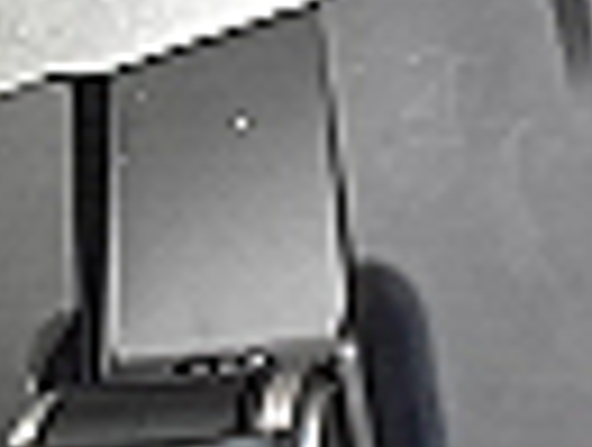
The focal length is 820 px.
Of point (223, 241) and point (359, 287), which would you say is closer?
point (359, 287)

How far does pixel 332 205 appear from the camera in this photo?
526mm

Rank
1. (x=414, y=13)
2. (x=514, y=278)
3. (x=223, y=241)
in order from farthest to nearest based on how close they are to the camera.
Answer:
(x=223, y=241) > (x=414, y=13) > (x=514, y=278)

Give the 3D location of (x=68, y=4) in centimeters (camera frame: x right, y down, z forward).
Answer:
(-25.4, -24.6, 89.8)

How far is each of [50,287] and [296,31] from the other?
24.7 centimetres

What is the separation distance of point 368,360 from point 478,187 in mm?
110

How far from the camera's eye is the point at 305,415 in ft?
1.299

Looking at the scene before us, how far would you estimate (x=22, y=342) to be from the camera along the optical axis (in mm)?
562

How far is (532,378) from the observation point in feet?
1.413

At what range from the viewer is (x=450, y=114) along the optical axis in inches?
18.64

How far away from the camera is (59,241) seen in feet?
1.867

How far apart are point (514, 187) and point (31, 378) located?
0.336 meters

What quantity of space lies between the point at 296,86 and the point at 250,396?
0.241 m

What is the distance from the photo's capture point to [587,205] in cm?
44.0

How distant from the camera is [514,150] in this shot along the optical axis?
457 millimetres

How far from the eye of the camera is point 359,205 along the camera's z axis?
0.481 metres

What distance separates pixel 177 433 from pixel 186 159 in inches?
9.47

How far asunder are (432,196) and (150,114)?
9.49 inches

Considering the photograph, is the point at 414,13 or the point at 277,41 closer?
the point at 414,13

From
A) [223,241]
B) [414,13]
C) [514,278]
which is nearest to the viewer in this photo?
[514,278]

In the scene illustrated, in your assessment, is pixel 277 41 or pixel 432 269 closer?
pixel 432 269

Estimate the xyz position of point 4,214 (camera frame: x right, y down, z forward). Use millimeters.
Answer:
(-218, -7, 593)

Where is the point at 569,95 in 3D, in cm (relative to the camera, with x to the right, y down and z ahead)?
(13.6, -6.5, 45.3)
